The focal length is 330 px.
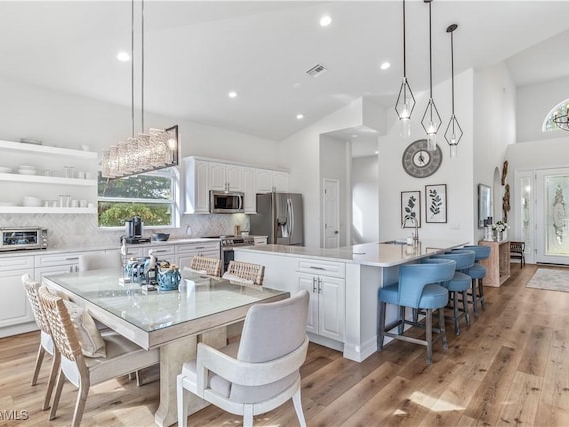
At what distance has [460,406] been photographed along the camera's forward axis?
228cm

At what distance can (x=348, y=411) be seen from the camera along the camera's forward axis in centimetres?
222

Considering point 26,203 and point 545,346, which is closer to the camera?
point 545,346

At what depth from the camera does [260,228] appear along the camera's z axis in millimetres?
6473

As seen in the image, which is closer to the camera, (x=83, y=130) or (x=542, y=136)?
(x=83, y=130)

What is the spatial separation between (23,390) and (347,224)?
6.17 meters

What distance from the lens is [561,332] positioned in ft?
12.1

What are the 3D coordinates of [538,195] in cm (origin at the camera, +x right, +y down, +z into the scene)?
(631, -45, 840)

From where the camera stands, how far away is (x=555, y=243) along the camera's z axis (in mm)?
8223

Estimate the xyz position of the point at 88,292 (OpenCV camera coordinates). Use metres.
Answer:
(-1.37, 0.55, 2.30)

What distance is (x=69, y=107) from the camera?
14.8 feet

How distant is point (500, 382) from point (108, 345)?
2.86m

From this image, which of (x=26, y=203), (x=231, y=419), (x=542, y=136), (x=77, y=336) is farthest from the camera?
(x=542, y=136)

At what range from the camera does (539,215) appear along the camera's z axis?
8406 mm

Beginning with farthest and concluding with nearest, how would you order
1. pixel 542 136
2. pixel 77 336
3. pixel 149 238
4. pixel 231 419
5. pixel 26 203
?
pixel 542 136
pixel 149 238
pixel 26 203
pixel 231 419
pixel 77 336

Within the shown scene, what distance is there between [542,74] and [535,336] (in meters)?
7.74

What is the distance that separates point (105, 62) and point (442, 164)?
565 cm

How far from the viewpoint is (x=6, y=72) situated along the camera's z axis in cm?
388

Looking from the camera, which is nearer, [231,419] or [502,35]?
[231,419]

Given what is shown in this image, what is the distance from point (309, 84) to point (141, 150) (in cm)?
337

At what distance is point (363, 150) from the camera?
9367 mm

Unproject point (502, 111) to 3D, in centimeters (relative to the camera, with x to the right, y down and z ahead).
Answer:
(507, -238, 786)

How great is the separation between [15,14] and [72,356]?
124 inches
